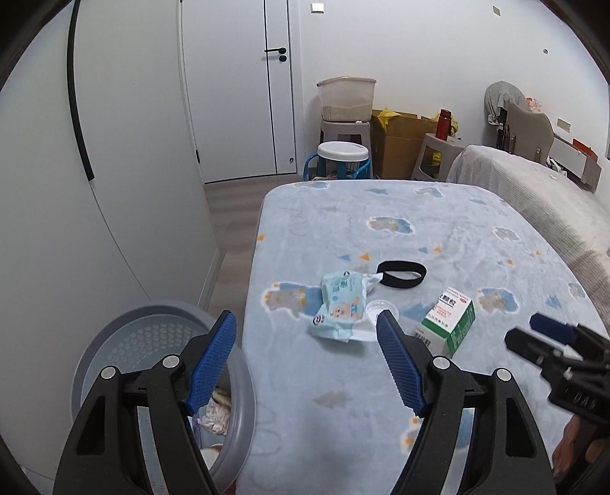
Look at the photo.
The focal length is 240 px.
- Please determine how far apart the grey perforated waste basket at pixel (160, 342) and the crumpled wet-wipe packet at pixel (342, 305) are. Give it in millimetres. No need to be exact. Just the number.
= 277
- How far apart, point to point, are the blanket-covered table at pixel (438, 229) and the surface at (254, 195), in millimetres? No need to be exact. Just the number.
= 1361
- Which is the more faraway one, the blanket-covered table at pixel (438, 229) or the surface at (254, 195)?
= surface at (254, 195)
- Along the viewing direction, how far away is the crumpled wet-wipe packet at pixel (342, 305), in millimetres? No need to be exact. Just the number.
= 248
